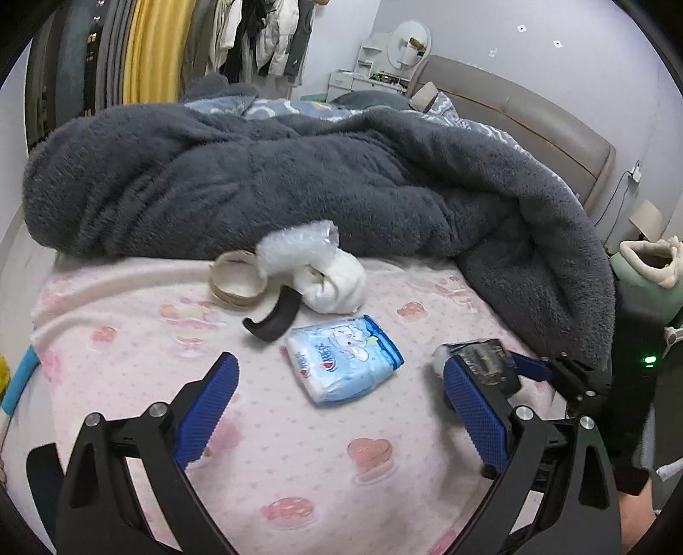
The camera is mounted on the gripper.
Operator: I want to know how far the point at (349, 241) is from the camera. Use millimeters.
Robot: 267 millimeters
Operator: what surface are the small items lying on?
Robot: They're on a bed with a pink patterned sheet.
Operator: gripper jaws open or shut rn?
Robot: The jaws are open.
Operator: What is the distance between the light blue tissue pack located at (342, 359) and the white wad located at (336, 284), measured point to point? Use millimeters.
Robot: 61 millimeters
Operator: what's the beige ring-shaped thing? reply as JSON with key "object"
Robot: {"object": "roll of tape"}
